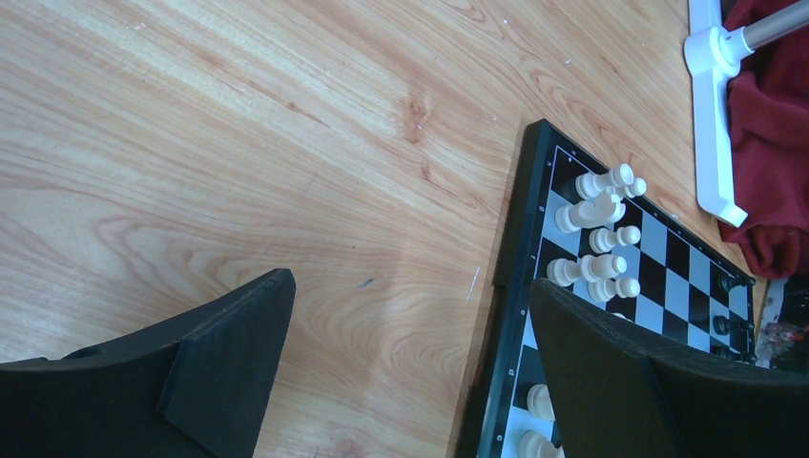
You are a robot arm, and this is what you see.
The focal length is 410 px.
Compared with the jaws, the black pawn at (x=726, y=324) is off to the right.
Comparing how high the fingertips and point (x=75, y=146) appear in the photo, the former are lower.
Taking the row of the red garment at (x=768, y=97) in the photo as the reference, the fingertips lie below it.
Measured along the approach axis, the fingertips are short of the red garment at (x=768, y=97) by 264mm.
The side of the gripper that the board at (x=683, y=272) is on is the right.
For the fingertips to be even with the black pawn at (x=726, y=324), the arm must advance 73mm.
